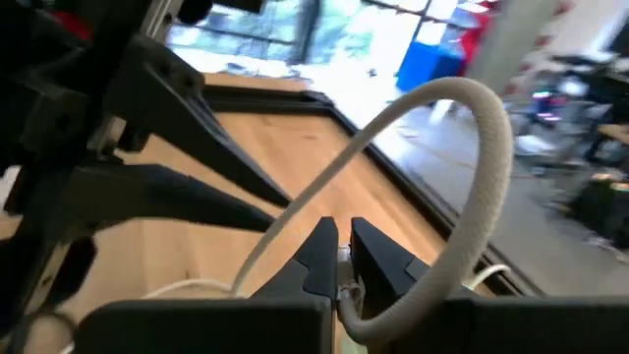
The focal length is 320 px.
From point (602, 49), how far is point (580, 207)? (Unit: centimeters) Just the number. 137
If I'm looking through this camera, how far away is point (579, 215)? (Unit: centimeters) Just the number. 253
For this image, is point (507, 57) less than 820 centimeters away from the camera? yep
